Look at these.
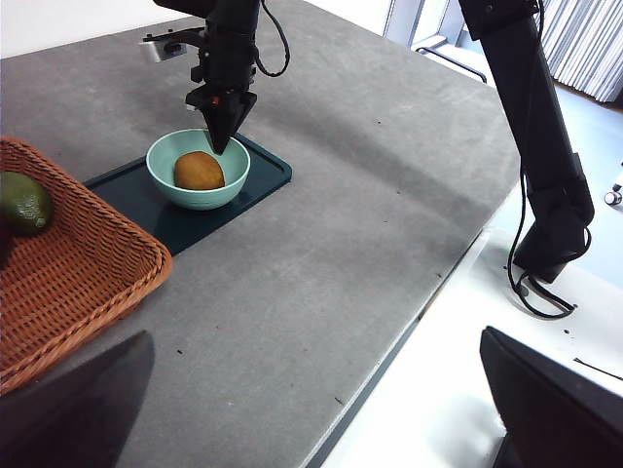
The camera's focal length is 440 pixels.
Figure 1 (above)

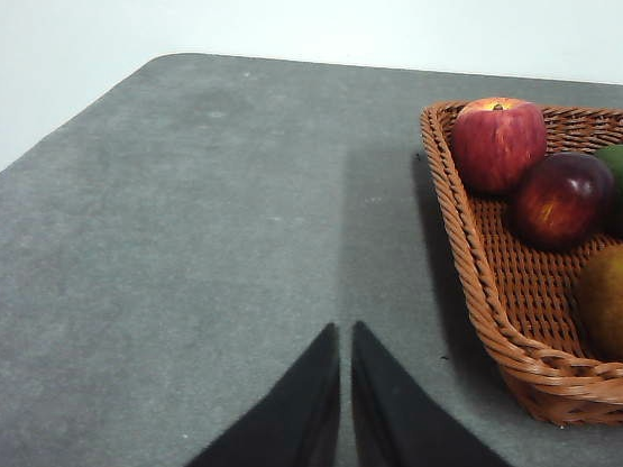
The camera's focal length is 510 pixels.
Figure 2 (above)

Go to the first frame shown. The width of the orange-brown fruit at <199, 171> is 57 millimetres.
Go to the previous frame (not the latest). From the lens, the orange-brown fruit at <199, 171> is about 541 millimetres away.
